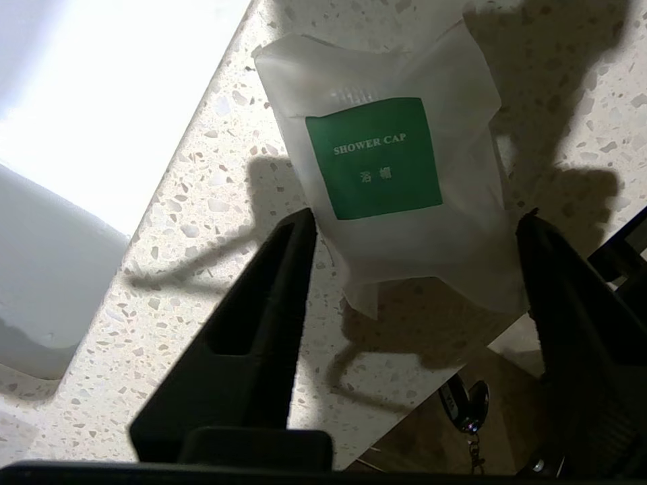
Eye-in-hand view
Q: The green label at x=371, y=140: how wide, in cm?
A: About 3.0 cm.
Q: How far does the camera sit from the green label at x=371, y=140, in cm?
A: About 11.0 cm.
